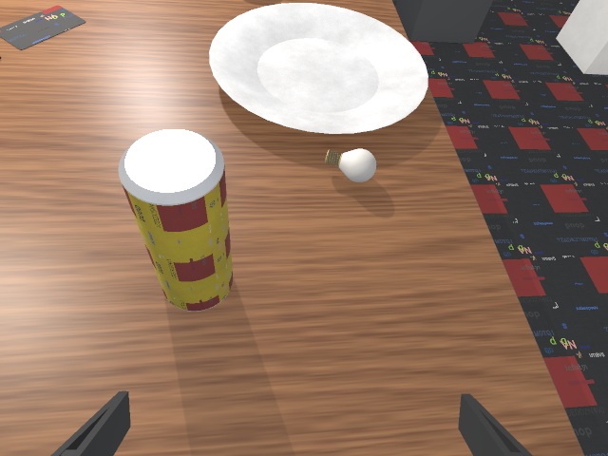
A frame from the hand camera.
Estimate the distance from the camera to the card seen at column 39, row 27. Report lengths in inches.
~19.2 inches.
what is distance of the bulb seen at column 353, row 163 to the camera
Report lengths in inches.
~14.8 inches.
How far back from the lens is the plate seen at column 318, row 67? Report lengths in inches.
~19.4 inches.
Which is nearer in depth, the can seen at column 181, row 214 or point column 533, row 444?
The can seen at column 181, row 214.
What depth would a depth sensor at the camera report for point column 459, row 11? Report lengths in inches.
~72.2 inches.
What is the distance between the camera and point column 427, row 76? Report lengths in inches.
~18.7 inches.
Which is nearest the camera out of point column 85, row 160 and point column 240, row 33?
Point column 85, row 160.
